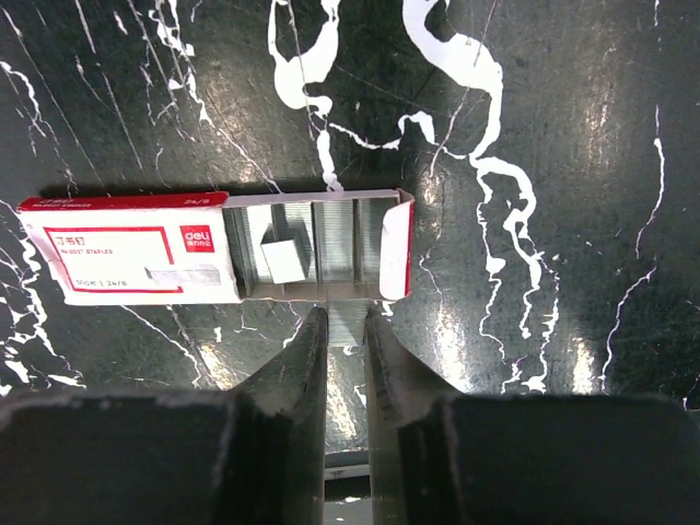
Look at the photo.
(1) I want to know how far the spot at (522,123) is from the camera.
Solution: Depth: 0.129 m.
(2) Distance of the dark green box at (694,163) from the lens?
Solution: I can't answer that: there isn't a dark green box in the photo.
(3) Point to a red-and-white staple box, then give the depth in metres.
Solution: (131,257), 0.145 m
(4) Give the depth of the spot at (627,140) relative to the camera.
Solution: Estimated at 0.131 m.
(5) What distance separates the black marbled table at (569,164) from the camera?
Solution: I'd say 0.136 m.
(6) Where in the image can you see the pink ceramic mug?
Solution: I can't spot any pink ceramic mug.
